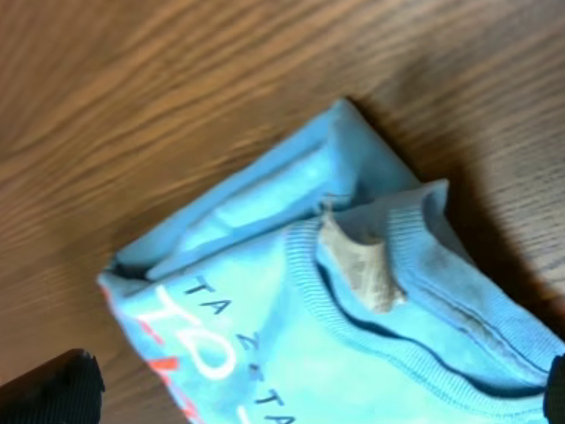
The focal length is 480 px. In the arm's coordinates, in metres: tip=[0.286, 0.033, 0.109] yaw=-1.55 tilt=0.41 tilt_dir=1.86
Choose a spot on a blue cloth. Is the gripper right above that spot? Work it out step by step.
Blue cloth: pixel (316, 381)
Where the gripper would land: (415, 198)
Offset right in the image ≈ -0.037 m
Offset up in the image ≈ -0.113 m
Image right, in the arm's axes = (cos(yaw), sin(yaw)) = (cos(-1.55), sin(-1.55)) = (0.021, -1.000)
Image up, in the arm's axes = (-sin(yaw), cos(yaw)) = (1.000, 0.021)
Move = offset right * image right + offset up * image up = -0.037 * (0.021, -1.000) + (-0.113) * (1.000, 0.021) = (-0.114, 0.035) m
Target = tip + move = (0.286, 0.033) + (-0.114, 0.035) = (0.172, 0.068) m
Distance to move = sqrt((-0.114)^2 + 0.035^2) = 0.119 m
Lined up (within 0.02 m)? 0.119 >= 0.02, so no
